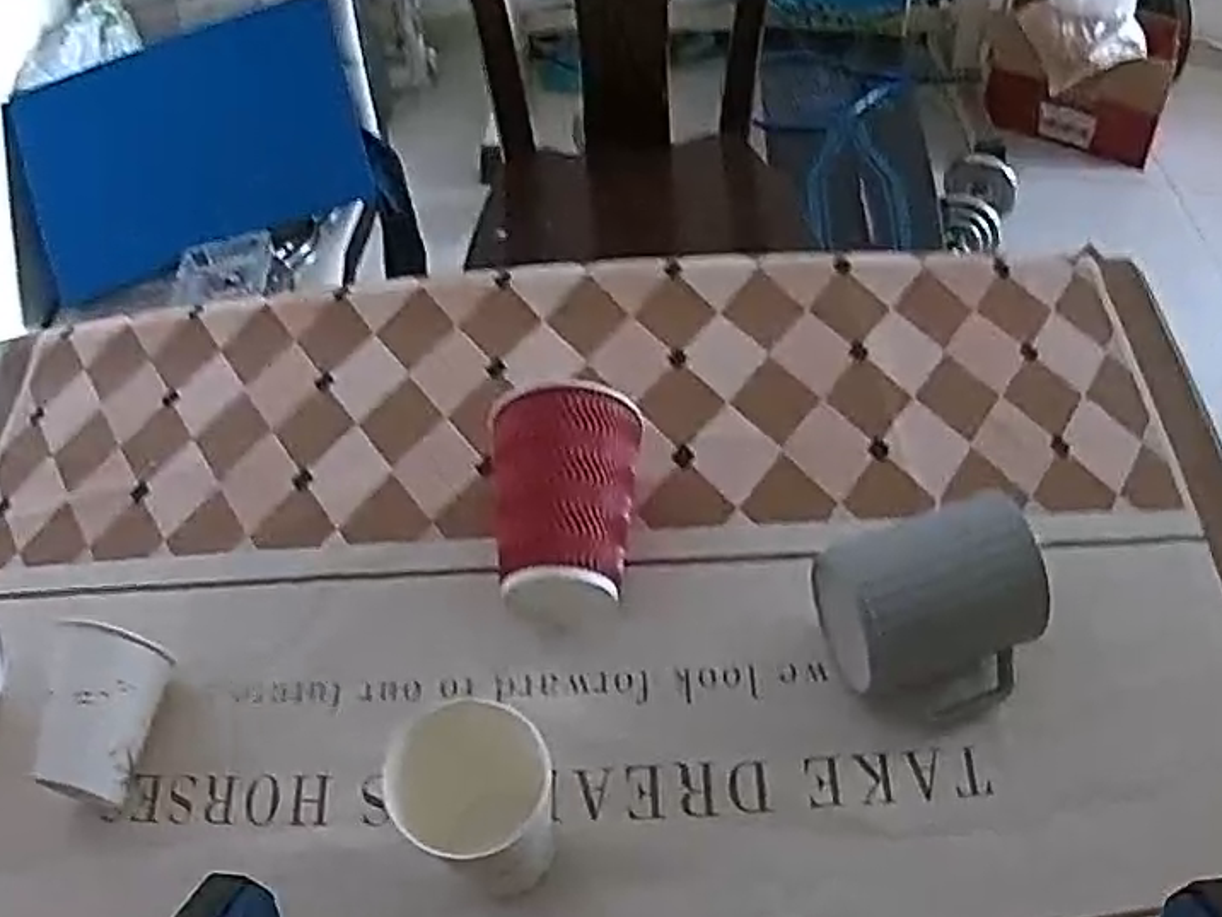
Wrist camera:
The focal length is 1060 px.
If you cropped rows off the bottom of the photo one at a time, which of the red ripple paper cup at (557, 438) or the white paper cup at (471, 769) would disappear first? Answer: The white paper cup
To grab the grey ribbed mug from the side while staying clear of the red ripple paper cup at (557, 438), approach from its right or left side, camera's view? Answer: Right
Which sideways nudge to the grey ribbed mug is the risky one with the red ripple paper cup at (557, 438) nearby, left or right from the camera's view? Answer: Left
